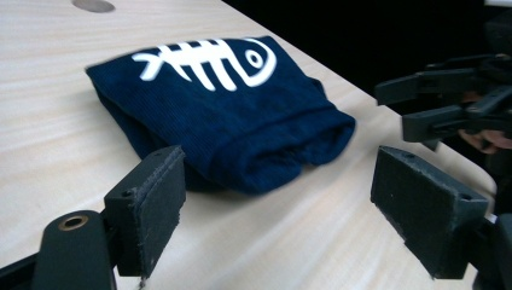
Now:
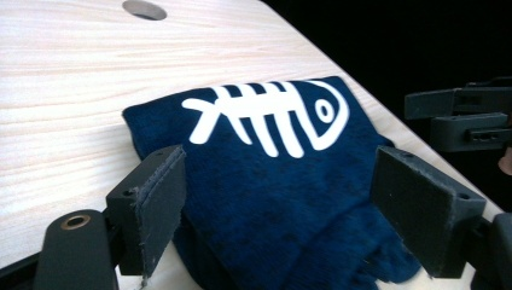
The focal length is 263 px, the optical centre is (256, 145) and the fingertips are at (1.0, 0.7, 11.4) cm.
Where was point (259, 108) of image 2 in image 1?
[196, 58]
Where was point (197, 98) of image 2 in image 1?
[144, 52]
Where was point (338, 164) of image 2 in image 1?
[267, 94]
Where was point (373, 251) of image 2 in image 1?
[295, 145]
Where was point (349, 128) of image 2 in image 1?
[277, 71]
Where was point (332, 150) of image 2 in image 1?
[263, 86]
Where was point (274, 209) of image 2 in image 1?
[210, 115]
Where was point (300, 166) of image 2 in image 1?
[234, 96]
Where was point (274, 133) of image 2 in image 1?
[211, 75]
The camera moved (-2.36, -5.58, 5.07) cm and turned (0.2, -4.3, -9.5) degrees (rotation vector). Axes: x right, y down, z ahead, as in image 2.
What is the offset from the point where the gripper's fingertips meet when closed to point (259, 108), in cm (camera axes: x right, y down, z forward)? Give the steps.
Same point in image 1: (196, 58)
Lens distortion: small
Without the rotation = (196, 58) rotated by (-0.2, 4.3, 9.5) degrees = (231, 53)
Disparity in y = 53 - 108 = -55 px
Pixels from centre = 53 - 145 = -92 px
Depth = (focal length * move down - pixels from centre * move ahead) / disparity = (263 * (-5.58) - (-92) * 5.07) / (-55) = (-1467.54 - (-466.44)) / (-55) = -1001.1 / (-55) = 18.2 cm
Right of the camera = (x - centre x) * depth / focal length = (259 - 256) * 18.2 / 263 = 0.2 cm
Down from the camera = (y - centre y) * depth / focal length = (108 - 145) * 18.2 / 263 = -2.6 cm
From the fingertips = (right, down, depth) - fingertips = (0.2, -2.6, 18.2) - (1.0, 0.7, 11.4) = (-0.8, -3.3, 6.8) cm
Between the fingers? no
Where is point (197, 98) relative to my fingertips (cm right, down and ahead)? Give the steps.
Same point in image 1: (144, 52)
Lens distortion: small
Without the rotation = (144, 52) rotated by (-0.2, 4.3, 9.5) degrees = (183, 40)
Disparity in y = 40 - 98 = -58 px
Pixels from centre = 40 - 145 = -105 px
Depth = (focal length * move down - pixels from centre * move ahead) / disparity = (263 * (-5.58) - (-105) * 5.07) / (-58) = (-1467.54 - (-532.35)) / (-58) = -935.19 / (-58) = 16.1 cm
Right of the camera = (x - centre x) * depth / focal length = (197 - 256) * 16.1 / 263 = -3.6 cm
Down from the camera = (y - centre y) * depth / focal length = (98 - 145) * 16.1 / 263 = -2.9 cm
From the fingertips = (right, down, depth) - fingertips = (-3.6, -2.9, 16.1) - (1.0, 0.7, 11.4) = (-4.6, -3.6, 4.7) cm
Between the fingers? no
